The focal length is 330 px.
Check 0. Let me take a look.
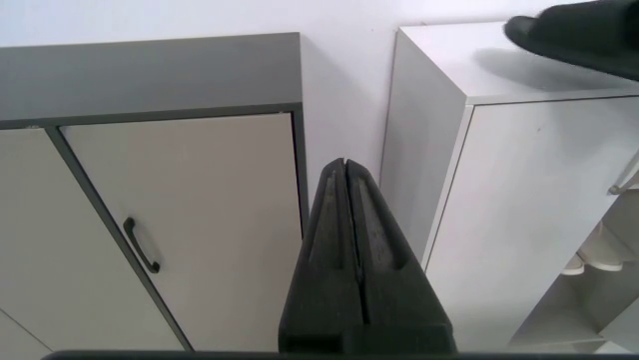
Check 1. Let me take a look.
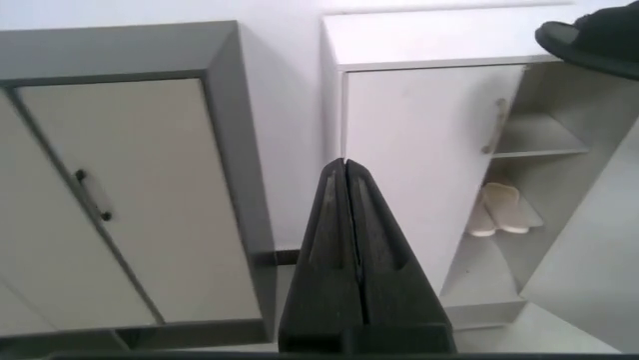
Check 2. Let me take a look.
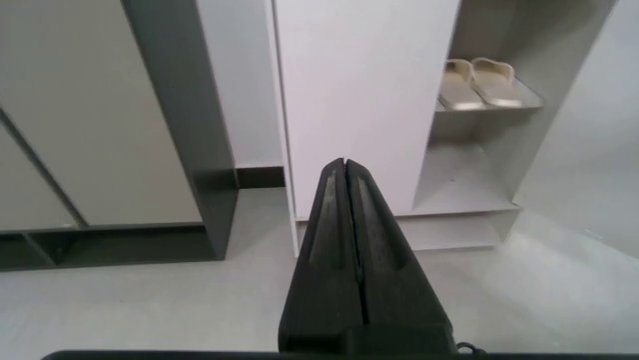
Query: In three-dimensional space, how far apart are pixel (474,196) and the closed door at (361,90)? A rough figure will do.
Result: Approx. 428 millimeters
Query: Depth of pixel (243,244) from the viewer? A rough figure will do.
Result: Approx. 883 millimeters
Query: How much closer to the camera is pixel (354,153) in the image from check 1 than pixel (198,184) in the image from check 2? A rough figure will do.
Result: 148 millimeters
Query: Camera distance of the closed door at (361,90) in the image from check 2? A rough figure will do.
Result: Approx. 552 millimeters
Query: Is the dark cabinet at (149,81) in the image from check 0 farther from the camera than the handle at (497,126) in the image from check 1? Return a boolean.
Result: False
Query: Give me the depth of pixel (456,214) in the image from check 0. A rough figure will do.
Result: Approx. 494 millimeters
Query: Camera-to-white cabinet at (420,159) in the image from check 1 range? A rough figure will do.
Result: Approx. 568 millimeters
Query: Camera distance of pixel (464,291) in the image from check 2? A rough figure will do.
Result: Approx. 779 millimeters
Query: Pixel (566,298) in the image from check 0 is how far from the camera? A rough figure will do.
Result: Approx. 894 millimeters
